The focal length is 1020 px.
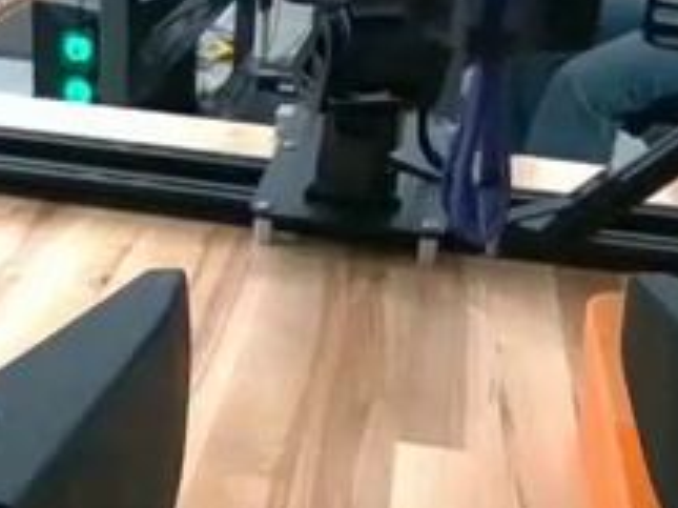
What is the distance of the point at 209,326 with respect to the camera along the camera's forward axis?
0.599m

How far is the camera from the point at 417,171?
2.294 feet

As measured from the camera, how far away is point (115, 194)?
2.361 ft

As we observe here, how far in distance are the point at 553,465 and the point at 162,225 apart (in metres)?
0.320

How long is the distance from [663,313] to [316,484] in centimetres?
40.6

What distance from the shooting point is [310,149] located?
2.523ft

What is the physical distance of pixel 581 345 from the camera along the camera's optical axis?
612 mm

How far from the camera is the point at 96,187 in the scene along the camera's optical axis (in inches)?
28.36

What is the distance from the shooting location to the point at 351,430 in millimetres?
523

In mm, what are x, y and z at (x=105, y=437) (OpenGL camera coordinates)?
(-17, -13, -77)

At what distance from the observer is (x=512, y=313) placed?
638mm

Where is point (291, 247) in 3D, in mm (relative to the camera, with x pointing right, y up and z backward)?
(-32, 6, -691)

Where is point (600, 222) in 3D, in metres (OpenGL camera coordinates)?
(0.178, 0.022, -0.695)

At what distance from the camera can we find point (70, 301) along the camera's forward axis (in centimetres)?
61.1
